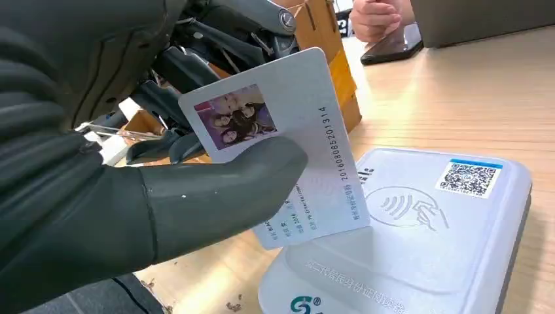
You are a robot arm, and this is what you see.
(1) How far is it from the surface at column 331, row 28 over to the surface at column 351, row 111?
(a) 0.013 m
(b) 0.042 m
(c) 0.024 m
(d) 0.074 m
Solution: d
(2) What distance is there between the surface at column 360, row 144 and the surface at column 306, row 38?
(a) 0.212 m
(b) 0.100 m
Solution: b
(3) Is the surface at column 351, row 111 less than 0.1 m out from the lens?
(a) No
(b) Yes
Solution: a
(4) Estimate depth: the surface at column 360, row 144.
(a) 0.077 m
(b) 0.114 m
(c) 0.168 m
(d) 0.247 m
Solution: d
